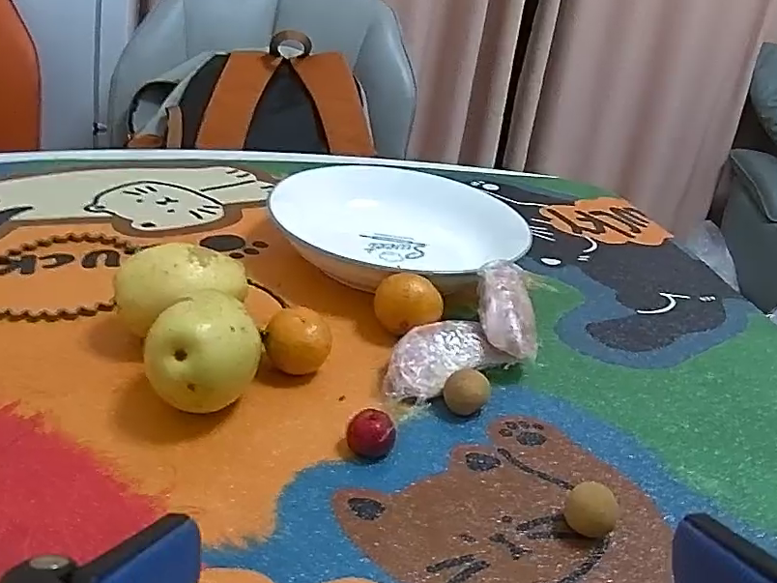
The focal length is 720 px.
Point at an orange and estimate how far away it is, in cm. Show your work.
Position in the image: (407, 300)
Edges: (375, 313), (435, 289)
Apparent size = sqrt((435 - 375)**2 + (313 - 289)**2) = 65 px
Real size ~ 4.1 cm
Depth = focal length * real size / apparent size = 720 * 4.1 / 65 = 45.4 cm
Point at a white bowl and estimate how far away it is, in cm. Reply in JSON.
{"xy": [363, 225], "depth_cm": 59.9}
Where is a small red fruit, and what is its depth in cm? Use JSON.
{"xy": [369, 435], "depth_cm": 36.4}
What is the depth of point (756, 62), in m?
2.123
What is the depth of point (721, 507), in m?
0.384
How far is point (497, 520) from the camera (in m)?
0.348
